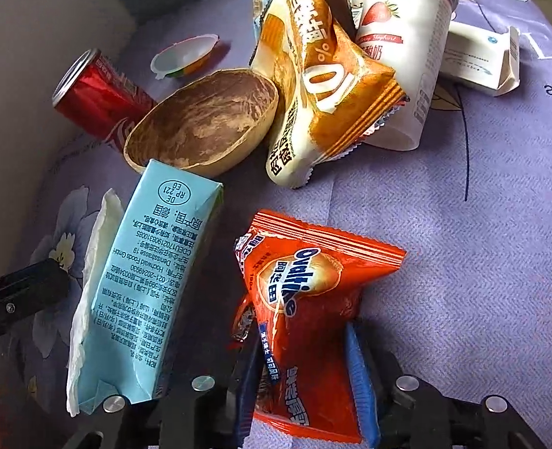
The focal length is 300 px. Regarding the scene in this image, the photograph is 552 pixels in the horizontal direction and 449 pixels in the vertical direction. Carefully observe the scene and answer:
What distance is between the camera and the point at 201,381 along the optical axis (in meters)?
0.077

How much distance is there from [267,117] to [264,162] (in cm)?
3.0

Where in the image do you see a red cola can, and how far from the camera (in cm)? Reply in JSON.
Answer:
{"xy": [95, 95], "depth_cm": 18.0}

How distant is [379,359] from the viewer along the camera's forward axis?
0.087m

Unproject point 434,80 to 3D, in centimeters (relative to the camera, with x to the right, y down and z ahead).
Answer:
(7.6, -7.3, 12.2)

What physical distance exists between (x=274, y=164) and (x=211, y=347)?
3.90 inches

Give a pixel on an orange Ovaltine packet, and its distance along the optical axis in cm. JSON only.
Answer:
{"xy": [310, 319], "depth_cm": 10.2}

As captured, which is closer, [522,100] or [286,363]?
[286,363]

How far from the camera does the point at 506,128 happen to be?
132 millimetres

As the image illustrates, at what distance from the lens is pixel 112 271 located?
11.4 cm

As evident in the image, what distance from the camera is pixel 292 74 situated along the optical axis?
150mm

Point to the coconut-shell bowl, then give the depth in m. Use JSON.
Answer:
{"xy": [203, 123], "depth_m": 0.210}

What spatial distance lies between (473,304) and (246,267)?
3.89 inches

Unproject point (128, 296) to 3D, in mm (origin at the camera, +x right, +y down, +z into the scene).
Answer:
(-62, 29, 112)

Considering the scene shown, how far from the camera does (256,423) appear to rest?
0.119m

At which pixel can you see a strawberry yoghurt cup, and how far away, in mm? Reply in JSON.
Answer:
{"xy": [403, 41], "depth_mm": 112}

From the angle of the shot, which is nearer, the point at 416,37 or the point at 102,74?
the point at 416,37

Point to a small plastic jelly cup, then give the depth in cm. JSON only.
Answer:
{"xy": [183, 57], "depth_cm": 27.2}

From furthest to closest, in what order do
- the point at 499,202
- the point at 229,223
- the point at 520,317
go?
the point at 229,223, the point at 499,202, the point at 520,317

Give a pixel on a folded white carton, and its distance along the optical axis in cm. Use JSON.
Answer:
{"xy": [481, 60], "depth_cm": 13.3}

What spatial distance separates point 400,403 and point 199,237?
97mm

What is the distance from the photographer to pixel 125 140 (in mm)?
220

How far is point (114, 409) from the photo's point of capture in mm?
61
